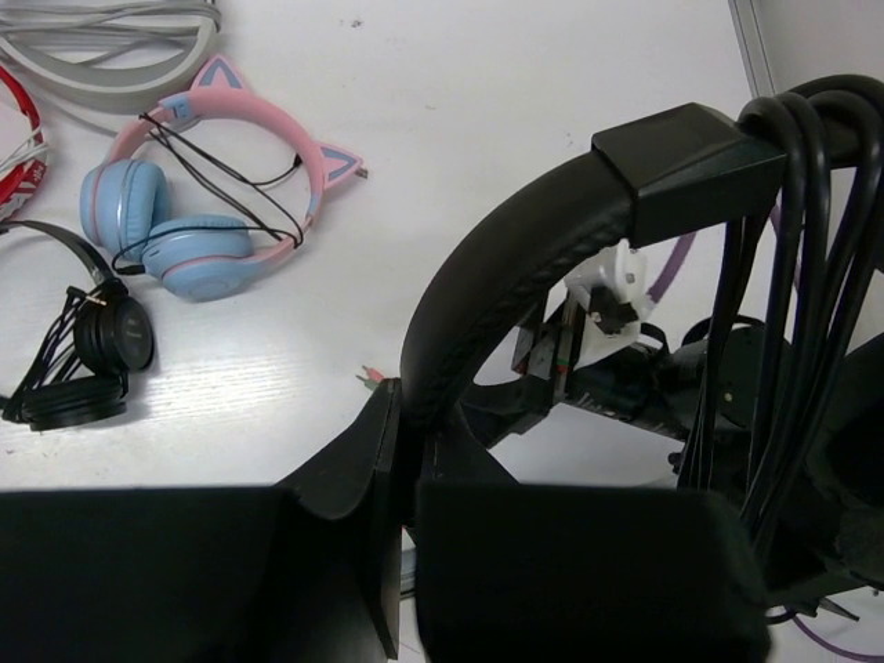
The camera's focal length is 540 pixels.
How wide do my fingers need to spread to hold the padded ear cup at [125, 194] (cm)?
7.5 cm
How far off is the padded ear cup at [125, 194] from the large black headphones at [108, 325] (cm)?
10.4 cm
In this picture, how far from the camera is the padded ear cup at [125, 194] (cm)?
42.4 cm
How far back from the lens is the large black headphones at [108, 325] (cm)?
42.0 cm
